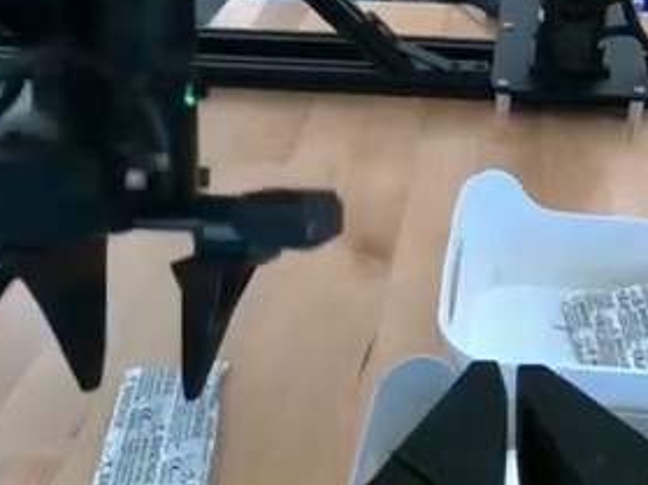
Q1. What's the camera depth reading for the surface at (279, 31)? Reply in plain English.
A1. The camera is 704 mm from the surface at (279, 31).

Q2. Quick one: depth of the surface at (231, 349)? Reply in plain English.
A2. Approximately 435 mm.

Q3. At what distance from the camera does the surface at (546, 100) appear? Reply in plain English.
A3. The depth is 588 mm.

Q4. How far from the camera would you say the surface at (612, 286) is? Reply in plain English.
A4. That's 424 mm.

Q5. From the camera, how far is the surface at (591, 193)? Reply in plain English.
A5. Its depth is about 509 mm.

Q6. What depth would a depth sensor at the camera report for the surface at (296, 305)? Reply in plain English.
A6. It's about 457 mm away.

